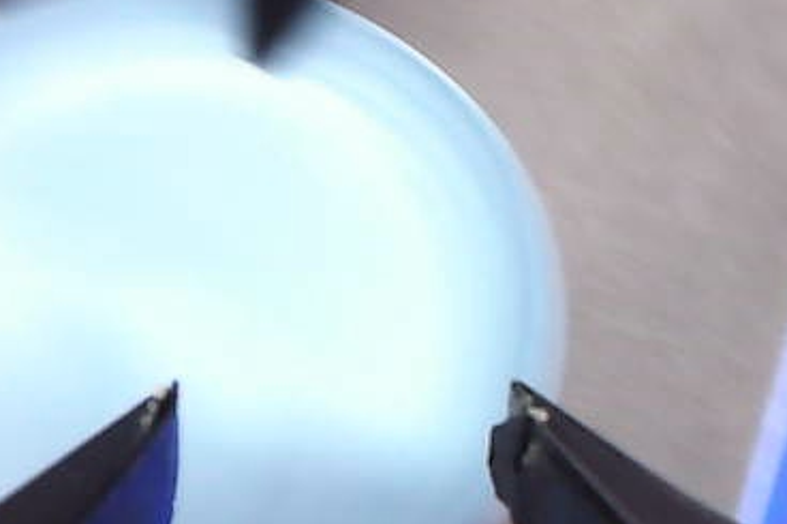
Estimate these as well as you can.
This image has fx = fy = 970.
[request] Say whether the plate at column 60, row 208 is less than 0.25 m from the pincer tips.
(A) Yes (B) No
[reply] A
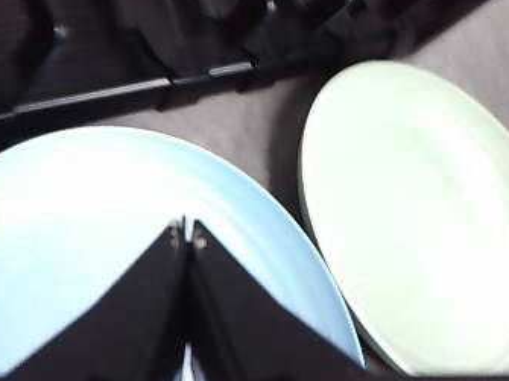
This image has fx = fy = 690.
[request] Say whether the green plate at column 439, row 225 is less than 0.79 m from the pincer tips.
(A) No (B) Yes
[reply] B
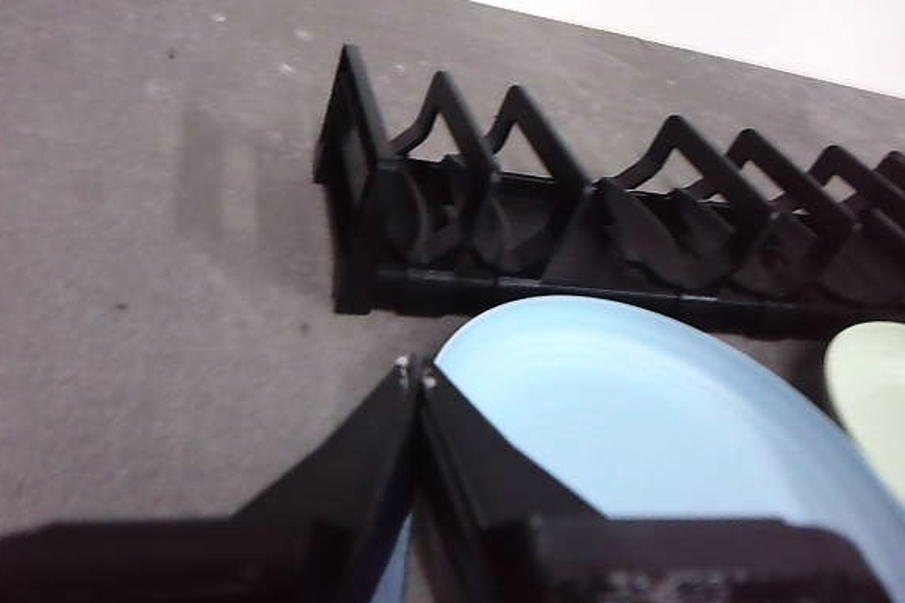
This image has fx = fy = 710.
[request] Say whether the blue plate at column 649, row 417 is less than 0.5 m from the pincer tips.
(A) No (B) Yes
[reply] B
